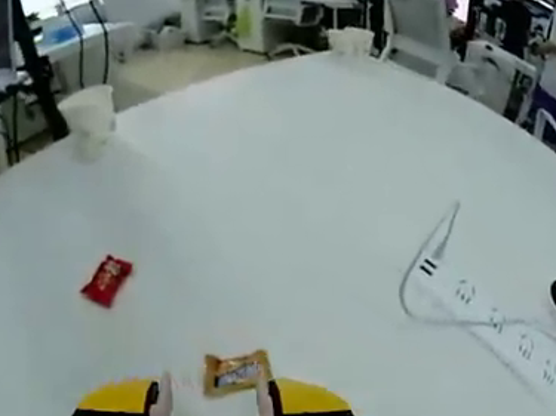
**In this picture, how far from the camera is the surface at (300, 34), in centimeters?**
Somewhere near 349.5 centimeters.

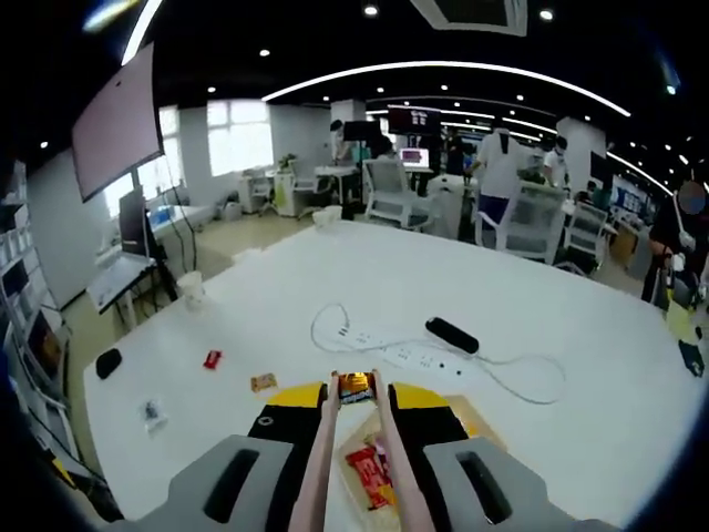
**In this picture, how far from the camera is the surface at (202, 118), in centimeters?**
Somewhere near 319.1 centimeters.

